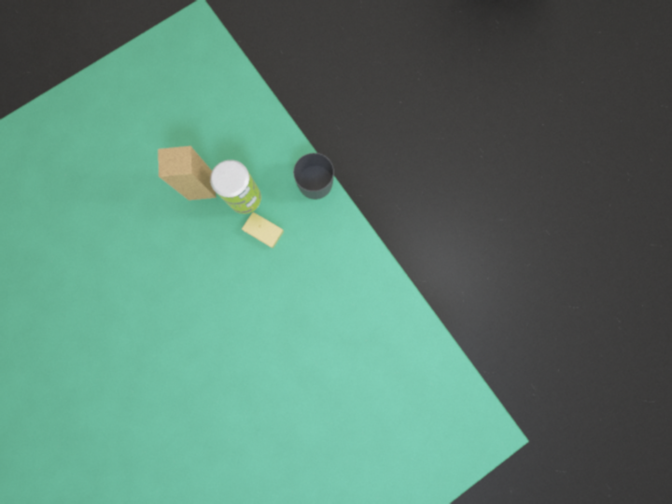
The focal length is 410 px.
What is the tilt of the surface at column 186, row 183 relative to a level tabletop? ~90°
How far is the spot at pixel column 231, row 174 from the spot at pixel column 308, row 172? ~18 centimeters
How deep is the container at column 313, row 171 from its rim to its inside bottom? ~6 centimeters
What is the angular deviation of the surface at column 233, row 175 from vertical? ~90°
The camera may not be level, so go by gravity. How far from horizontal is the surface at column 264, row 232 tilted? ~1°
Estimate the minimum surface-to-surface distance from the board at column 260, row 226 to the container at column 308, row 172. ~8 centimeters
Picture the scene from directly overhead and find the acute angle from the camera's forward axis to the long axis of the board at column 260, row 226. ~56°
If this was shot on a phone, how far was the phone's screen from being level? ~9°
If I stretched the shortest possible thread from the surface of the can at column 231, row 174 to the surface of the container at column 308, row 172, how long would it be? ~7 centimeters
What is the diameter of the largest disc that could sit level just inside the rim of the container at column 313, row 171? ~7 centimeters
